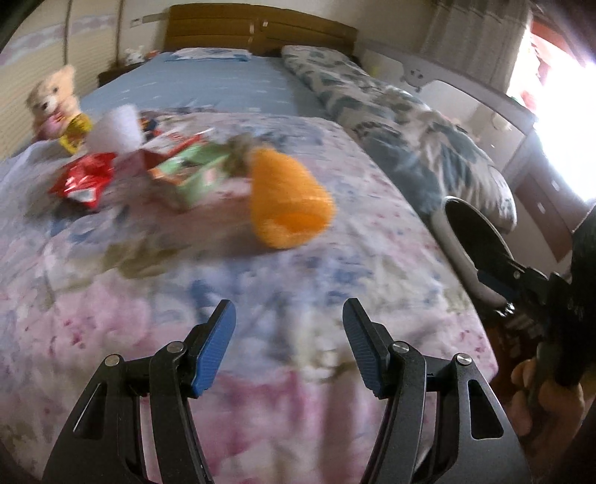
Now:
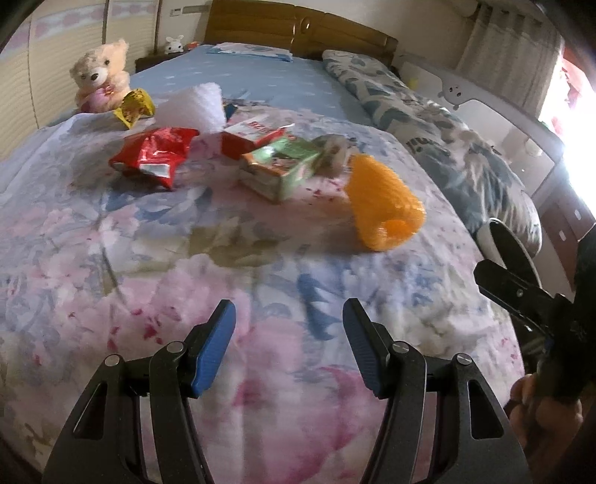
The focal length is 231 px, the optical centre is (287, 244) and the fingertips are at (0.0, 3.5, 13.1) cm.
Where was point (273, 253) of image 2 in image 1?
[172, 262]
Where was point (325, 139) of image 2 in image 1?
[235, 139]
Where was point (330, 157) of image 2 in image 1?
[242, 157]
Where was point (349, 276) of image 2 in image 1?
[248, 278]
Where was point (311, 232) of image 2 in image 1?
[213, 237]
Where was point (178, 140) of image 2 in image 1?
[101, 164]
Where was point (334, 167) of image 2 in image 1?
[248, 166]
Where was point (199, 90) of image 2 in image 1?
[113, 115]
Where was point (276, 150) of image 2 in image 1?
[186, 158]
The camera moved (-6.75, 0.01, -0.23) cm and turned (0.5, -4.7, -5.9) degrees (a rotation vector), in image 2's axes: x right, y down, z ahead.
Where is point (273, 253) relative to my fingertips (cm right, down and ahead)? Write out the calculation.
Match in image 1: (172, 262)
Lens distortion: too large to triangulate
Depth by eye: about 17.5 cm
Right of the camera = (x - centre x) * depth / focal length = (273 - 287) * 17.5 / 231 = -1.1 cm
Down from the camera = (y - centre y) * depth / focal length = (253 - 244) * 17.5 / 231 = 0.7 cm
From the fingertips = (right, down, depth) - fingertips = (-1.1, 0.7, 17.5) - (0.0, 3.5, 13.1) = (-1.1, -2.8, 4.4) cm
If I closed now, would that point be between the fingertips? no
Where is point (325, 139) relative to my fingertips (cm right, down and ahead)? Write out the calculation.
Match in image 1: (235, 139)
Lens distortion: too large to triangulate
Depth by eye: about 23.9 cm
Right of the camera: about 4.3 cm
Down from the camera: about -11.9 cm
From the fingertips = (right, down, depth) - fingertips = (4.3, -11.9, 23.9) - (0.0, 3.5, 13.1) = (4.3, -15.4, 10.8) cm
If I closed now, would that point be between the fingertips? no
